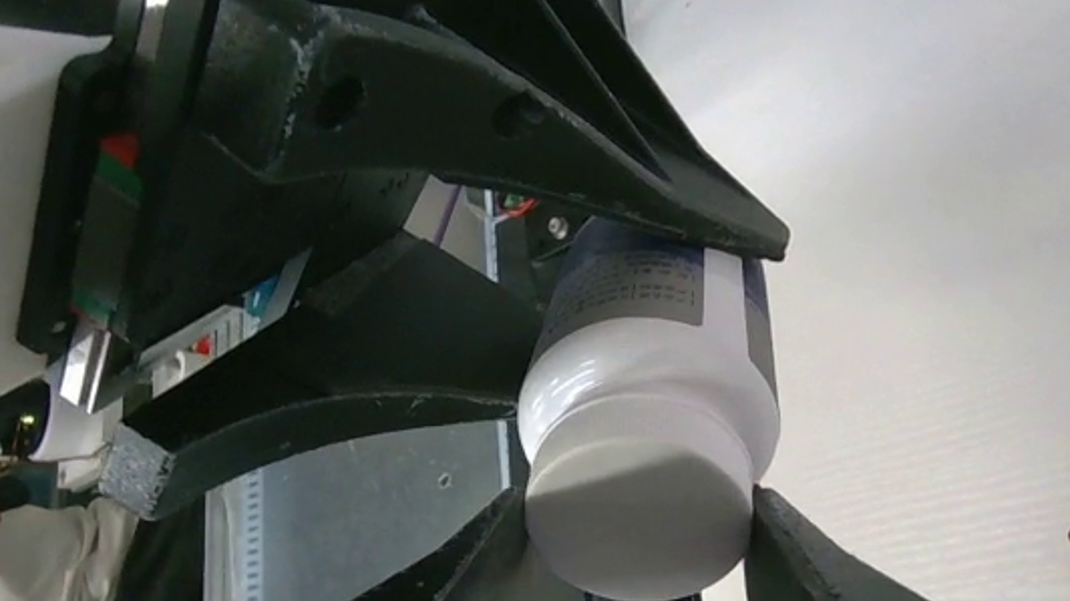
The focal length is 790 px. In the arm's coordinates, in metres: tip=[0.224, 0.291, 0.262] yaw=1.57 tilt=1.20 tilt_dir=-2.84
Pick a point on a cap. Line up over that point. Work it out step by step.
Cap: pixel (640, 495)
Where the gripper would land: (640, 504)
Gap right in the picture ≈ 0.015 m
Gap up in the picture ≈ -0.001 m
Picture right, in the arm's axes = (cos(yaw), sin(yaw)) = (cos(1.57), sin(1.57)) = (0.001, 1.000)
Picture up, in the arm's axes = (-sin(yaw), cos(yaw)) = (-1.000, 0.001)
Move = gap right · picture right + gap up · picture up = 0.015 · (0.001, 1.000) + (-0.001) · (-1.000, 0.001) = (0.001, 0.015) m
Target = tip + move = (0.224, 0.291) + (0.001, 0.015) = (0.225, 0.306) m
Distance to move = √(0.001² + 0.015²) = 0.015 m
Already lined up (within 0.02 m)? 0.015 < 0.02, so yes
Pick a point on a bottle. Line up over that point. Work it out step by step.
Bottle: pixel (648, 415)
Where the gripper would land: (640, 504)
Gap right in the picture ≈ 0.018 m
Gap up in the picture ≈ 0.011 m
Picture right, in the arm's axes = (cos(yaw), sin(yaw)) = (cos(1.57), sin(1.57)) = (0.001, 1.000)
Picture up, in the arm's axes = (-sin(yaw), cos(yaw)) = (-1.000, 0.001)
Move = gap right · picture right + gap up · picture up = 0.018 · (0.001, 1.000) + 0.011 · (-1.000, 0.001) = (-0.011, 0.018) m
Target = tip + move = (0.224, 0.291) + (-0.011, 0.018) = (0.213, 0.309) m
Distance to move = √((-0.011)² + 0.018²) = 0.021 m
Already lined up (within 0.02 m)? 0.021 ≥ 0.02, so no
